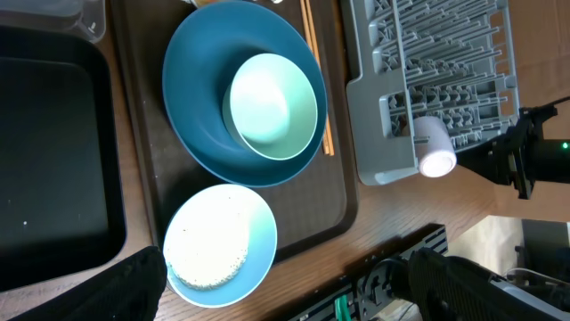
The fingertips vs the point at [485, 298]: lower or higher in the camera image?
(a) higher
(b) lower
(a)
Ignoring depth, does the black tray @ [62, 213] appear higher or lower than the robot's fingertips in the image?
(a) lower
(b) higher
(b)
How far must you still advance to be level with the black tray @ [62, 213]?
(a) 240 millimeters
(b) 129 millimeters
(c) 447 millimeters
(b)
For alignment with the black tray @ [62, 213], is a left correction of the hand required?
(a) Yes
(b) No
(a)
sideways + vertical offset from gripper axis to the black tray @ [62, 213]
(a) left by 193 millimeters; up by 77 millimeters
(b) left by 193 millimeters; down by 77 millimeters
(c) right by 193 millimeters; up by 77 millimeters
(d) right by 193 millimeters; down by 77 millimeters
(b)
